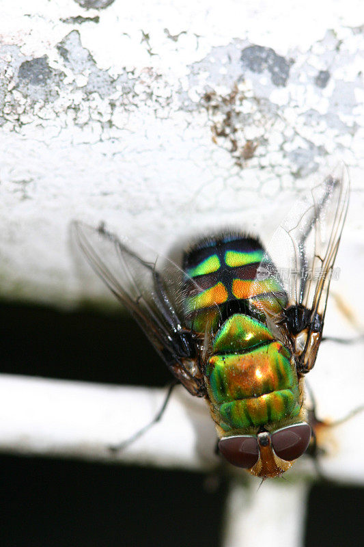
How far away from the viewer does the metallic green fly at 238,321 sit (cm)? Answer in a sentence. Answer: From the viewpoint of this photo, the metallic green fly at 238,321 is 3.8 centimetres away.
